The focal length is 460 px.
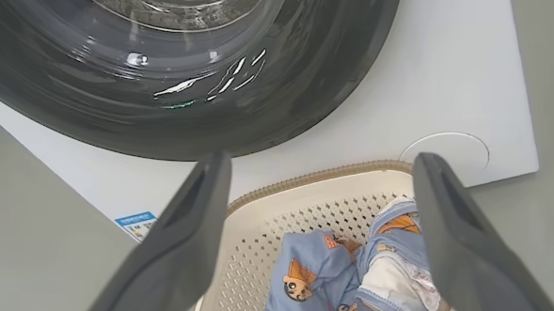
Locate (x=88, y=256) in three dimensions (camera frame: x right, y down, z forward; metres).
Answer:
(-0.355, 0.189, 0.904)

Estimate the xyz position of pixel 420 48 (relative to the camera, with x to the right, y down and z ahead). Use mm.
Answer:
(143, -107, 448)

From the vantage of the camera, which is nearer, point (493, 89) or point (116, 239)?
point (493, 89)

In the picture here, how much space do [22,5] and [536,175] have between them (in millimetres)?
631

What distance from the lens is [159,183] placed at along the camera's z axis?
0.637 metres

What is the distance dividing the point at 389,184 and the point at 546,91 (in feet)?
1.054

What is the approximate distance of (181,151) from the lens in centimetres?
53.8

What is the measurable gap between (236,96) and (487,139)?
0.970 feet

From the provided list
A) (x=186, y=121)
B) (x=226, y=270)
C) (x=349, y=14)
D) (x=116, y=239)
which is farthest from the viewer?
(x=116, y=239)

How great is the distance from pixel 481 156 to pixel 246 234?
31.4 centimetres

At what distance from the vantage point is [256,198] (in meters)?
0.601

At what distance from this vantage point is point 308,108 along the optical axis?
462 millimetres

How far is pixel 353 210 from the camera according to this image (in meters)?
0.586

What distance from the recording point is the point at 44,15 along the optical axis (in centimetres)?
49.3

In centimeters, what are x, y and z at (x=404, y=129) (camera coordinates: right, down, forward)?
(14.7, -3.1, 52.7)

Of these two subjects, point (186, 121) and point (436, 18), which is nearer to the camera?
point (436, 18)

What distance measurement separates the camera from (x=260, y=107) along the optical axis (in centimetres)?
47.7

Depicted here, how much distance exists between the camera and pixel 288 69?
44.2cm

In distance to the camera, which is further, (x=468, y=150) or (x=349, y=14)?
(x=468, y=150)

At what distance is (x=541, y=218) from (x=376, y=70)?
0.908 ft

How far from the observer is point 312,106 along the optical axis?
45.9 centimetres

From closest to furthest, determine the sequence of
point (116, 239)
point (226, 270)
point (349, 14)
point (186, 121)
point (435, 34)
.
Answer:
point (349, 14)
point (435, 34)
point (186, 121)
point (226, 270)
point (116, 239)

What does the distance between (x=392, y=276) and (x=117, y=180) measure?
389 mm
